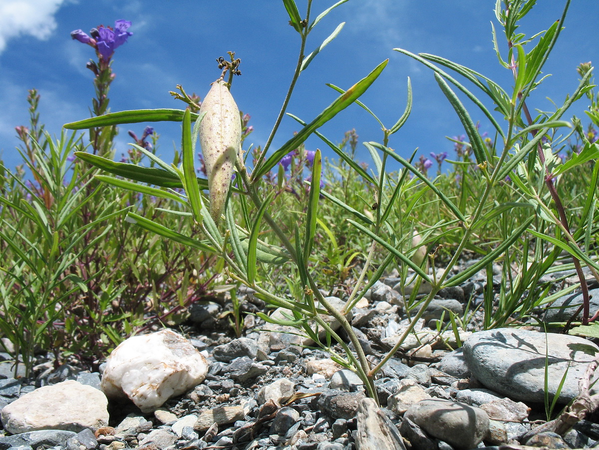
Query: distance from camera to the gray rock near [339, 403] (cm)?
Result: 25.3 centimetres.
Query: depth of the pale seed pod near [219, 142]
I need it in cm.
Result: 18.9 centimetres.
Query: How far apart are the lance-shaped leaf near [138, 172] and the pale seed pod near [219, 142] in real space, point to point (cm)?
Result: 4.7 centimetres.
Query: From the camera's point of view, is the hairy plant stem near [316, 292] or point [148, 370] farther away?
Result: Point [148, 370].
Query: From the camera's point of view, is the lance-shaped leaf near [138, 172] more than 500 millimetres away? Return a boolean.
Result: False
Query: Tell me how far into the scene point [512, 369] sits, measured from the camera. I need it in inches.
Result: 10.6 inches.
